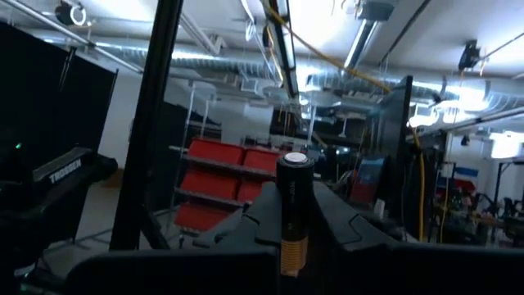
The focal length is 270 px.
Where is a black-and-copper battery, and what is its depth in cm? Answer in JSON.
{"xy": [295, 165], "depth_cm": 9.6}
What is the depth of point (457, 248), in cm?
3.6
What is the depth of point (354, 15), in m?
2.690
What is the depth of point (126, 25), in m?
4.366
